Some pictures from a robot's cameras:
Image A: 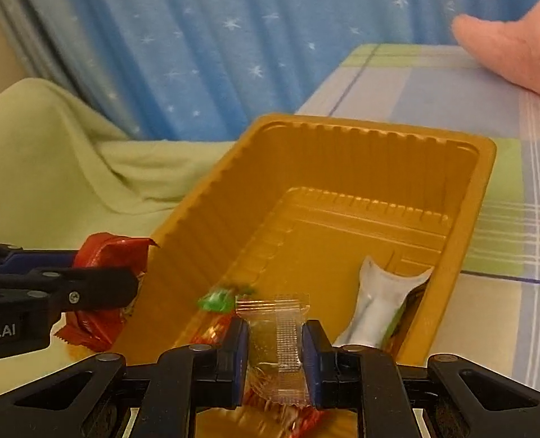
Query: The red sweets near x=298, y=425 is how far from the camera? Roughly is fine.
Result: 22 centimeters
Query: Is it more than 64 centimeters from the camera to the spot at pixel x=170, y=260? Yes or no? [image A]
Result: no
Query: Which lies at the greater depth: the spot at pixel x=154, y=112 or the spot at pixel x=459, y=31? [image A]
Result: the spot at pixel x=154, y=112
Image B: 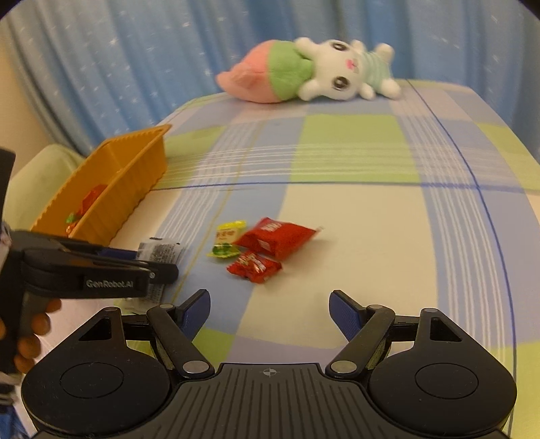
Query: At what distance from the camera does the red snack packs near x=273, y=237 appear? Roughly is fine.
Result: 20 centimeters
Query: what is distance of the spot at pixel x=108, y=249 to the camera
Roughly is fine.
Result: 20 centimeters
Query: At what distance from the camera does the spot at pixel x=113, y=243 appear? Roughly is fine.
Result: 29 centimeters
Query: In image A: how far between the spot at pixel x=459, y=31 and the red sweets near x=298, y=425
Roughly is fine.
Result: 49 centimeters
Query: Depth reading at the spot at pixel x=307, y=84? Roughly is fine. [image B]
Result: 39 centimeters
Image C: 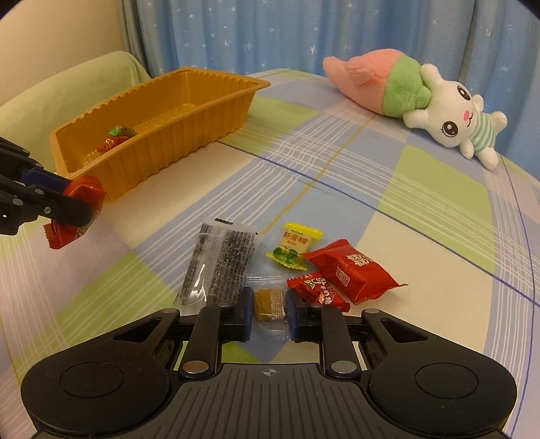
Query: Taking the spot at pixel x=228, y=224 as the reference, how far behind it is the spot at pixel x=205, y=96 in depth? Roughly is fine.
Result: 17 centimeters
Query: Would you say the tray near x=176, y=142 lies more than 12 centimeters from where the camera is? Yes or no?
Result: yes
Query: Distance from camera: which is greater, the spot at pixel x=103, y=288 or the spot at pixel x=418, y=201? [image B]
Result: the spot at pixel x=418, y=201
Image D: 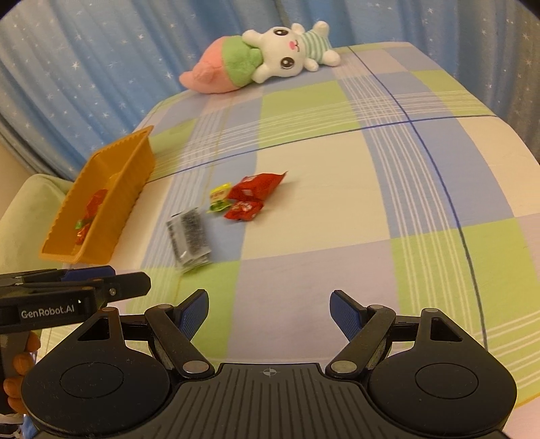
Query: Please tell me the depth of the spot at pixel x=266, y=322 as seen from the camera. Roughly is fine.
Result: 21 centimeters
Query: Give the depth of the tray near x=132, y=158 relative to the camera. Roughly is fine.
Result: 35 centimeters
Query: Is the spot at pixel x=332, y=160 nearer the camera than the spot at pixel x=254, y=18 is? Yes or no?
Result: yes
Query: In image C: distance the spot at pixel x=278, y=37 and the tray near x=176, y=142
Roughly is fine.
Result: 63 centimeters
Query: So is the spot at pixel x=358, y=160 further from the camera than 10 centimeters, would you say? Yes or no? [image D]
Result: yes
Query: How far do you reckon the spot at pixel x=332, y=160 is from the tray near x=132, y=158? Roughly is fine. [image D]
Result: 30 centimeters
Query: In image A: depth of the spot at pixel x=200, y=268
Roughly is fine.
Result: 33 centimeters
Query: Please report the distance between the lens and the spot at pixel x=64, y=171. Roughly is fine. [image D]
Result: 99 centimeters
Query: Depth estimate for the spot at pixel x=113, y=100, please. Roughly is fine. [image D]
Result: 73 centimeters
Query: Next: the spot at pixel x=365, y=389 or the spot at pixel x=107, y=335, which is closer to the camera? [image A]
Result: the spot at pixel x=365, y=389
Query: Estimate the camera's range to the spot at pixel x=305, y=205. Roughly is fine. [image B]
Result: 25 centimeters
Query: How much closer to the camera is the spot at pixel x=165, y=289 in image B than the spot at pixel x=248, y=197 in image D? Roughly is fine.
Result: 5 centimeters
